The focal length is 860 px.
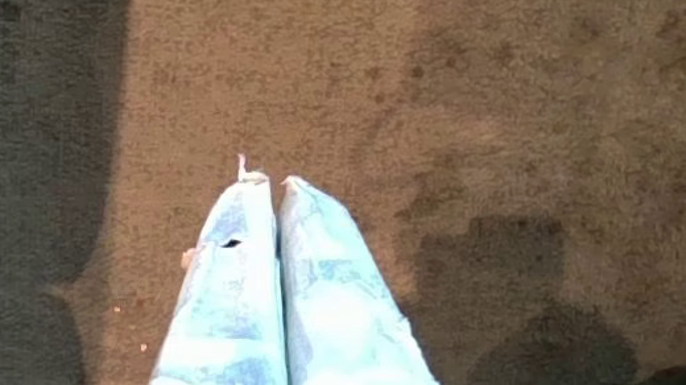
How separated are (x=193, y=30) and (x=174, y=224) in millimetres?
115

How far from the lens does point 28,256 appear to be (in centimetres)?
50.5

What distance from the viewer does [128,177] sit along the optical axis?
0.503m

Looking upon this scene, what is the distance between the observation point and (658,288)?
563mm

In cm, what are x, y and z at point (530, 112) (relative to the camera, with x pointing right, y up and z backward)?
(10.5, 4.5, -52.7)

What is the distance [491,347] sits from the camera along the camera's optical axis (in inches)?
21.97

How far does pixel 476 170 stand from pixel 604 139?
2.95 inches

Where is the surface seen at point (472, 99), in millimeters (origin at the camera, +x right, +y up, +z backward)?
(72, 53, -520)

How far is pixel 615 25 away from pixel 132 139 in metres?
0.281

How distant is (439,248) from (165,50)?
0.203 m

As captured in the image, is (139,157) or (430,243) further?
(430,243)

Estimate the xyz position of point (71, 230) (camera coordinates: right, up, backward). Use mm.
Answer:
(-165, -23, -505)

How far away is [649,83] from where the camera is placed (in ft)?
1.745

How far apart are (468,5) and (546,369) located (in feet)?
0.763

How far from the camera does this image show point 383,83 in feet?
1.677

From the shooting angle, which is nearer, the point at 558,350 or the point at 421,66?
the point at 421,66

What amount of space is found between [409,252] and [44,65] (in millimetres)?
245

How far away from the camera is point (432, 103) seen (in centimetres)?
51.7

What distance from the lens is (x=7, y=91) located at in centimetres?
48.1

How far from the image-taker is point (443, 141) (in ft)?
1.718
